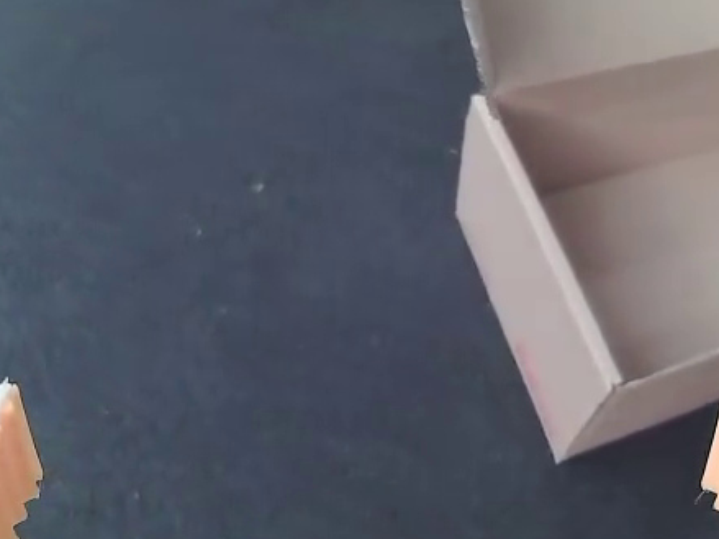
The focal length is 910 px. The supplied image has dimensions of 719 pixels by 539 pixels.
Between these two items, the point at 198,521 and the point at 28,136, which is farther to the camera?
the point at 28,136

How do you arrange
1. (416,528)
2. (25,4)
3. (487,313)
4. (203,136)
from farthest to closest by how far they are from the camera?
(25,4)
(203,136)
(487,313)
(416,528)

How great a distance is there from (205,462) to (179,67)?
213 mm

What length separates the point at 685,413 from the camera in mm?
374

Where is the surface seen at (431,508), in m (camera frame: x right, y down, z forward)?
(0.029, 0.097, 0.356)

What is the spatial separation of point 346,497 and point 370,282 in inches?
3.86

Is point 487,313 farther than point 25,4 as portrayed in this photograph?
No

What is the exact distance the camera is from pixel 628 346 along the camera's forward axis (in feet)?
1.26

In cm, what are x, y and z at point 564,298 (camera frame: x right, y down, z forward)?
(7.0, 1.0, 30.5)

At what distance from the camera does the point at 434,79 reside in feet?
1.50

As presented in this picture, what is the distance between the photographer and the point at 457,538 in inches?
13.79

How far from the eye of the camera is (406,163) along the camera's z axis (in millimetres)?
432

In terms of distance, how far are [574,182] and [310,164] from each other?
126 mm

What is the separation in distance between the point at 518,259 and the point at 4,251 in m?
0.24

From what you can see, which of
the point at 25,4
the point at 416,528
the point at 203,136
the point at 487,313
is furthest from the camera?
the point at 25,4

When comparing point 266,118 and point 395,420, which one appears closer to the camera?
point 395,420

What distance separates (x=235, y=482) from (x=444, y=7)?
11.01 inches

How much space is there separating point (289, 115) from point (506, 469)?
203 millimetres

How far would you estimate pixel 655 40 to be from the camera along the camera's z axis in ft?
1.13

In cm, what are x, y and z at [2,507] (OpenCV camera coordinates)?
(-4.9, 3.3, 11.1)

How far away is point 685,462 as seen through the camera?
0.36m

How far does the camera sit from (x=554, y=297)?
12.36 inches

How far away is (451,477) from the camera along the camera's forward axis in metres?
0.36
